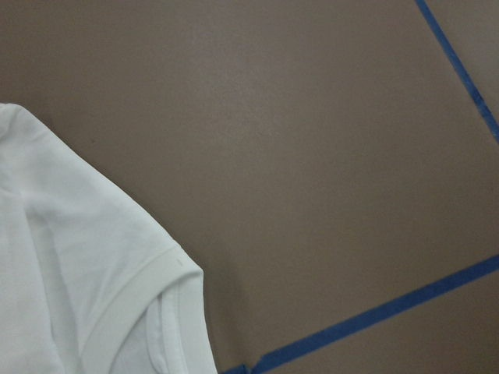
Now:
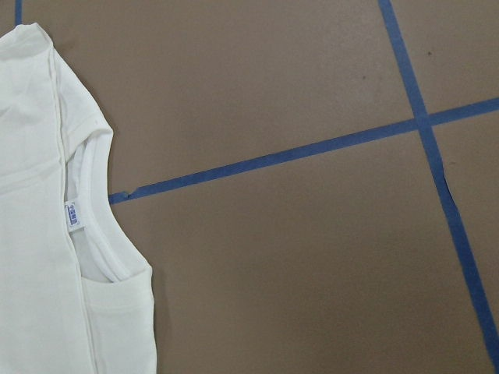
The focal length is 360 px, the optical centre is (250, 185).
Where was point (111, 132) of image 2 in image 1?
[200, 273]
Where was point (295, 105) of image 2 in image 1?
[435, 226]
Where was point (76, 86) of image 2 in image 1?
[123, 206]
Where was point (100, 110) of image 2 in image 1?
[172, 241]
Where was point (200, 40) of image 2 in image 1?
[299, 145]
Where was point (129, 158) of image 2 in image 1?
[238, 312]
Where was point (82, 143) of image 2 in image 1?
[157, 297]
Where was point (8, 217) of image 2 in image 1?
out of view
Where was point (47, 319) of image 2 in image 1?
out of view
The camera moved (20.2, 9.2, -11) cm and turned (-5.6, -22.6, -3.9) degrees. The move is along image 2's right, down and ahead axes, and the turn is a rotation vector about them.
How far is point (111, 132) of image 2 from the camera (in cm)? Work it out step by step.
Same point in image 1: (200, 273)
Lens distortion: small
Without the rotation = (200, 273) rotated by (5.6, 22.6, 3.9) degrees = (339, 239)
Disparity in x = 339 - 111 = 228 px
Pixels from centre = 339 - 250 = 89 px
Depth = (focal length * move right - pixels from centre * move ahead) / disparity = (360 * 20.2 - 89 * (-11)) / 228 = (7272 - (-979)) / 228 = 8251 / 228 = 36.2 cm
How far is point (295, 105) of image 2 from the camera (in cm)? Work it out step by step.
Same point in image 1: (435, 226)
Lens distortion: small
Without the rotation = (435, 226) rotated by (5.6, 22.6, 3.9) degrees = (668, 222)
Disparity in x = 668 - 295 = 373 px
Pixels from centre = 668 - 250 = 418 px
Depth = (focal length * move right - pixels from centre * move ahead) / disparity = (360 * 20.2 - 418 * (-11)) / 373 = (7272 - (-4598)) / 373 = 11870 / 373 = 31.8 cm
